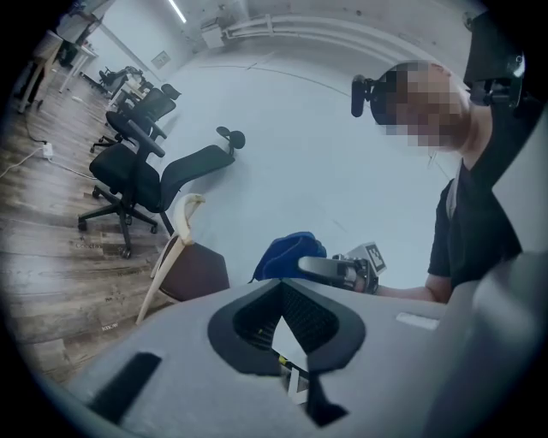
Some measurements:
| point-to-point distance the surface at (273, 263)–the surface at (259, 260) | 70.9 cm |
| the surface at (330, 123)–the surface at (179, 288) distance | 135.8 cm |
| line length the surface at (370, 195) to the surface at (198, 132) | 173.1 cm |
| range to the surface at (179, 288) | 38.1 cm |
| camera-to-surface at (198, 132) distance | 115.2 cm |
